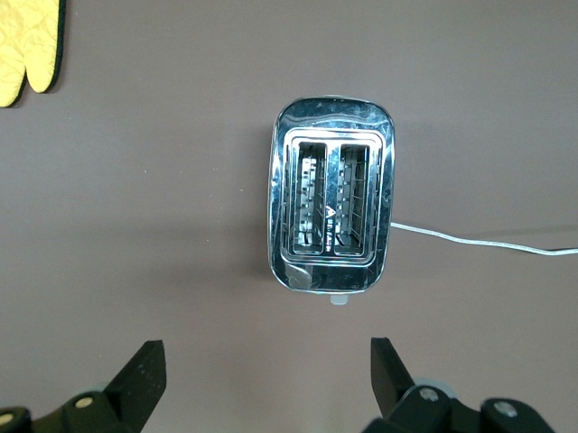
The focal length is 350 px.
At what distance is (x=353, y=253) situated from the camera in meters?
0.449

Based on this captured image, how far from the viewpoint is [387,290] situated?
0.632 m

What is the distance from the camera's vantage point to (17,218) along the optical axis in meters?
0.626

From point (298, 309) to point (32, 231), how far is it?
503mm

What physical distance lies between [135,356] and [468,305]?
2.087 ft

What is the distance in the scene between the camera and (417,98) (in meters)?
0.593

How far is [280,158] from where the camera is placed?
0.429 meters

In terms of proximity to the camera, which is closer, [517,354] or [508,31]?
[508,31]

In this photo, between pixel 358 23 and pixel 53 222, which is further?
pixel 53 222

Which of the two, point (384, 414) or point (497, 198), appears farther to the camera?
point (497, 198)

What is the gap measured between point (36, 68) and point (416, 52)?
64.6 cm

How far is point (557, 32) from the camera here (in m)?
0.576

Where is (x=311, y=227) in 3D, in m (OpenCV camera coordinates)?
(0.027, 0.013, 0.467)

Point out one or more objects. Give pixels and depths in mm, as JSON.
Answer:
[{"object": "cream toaster", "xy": [331, 216], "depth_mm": 432}]

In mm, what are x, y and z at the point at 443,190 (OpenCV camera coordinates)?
(267, -48, 610)

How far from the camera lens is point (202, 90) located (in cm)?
59.6

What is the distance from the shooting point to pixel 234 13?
581 millimetres

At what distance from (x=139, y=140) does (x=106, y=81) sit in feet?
0.374
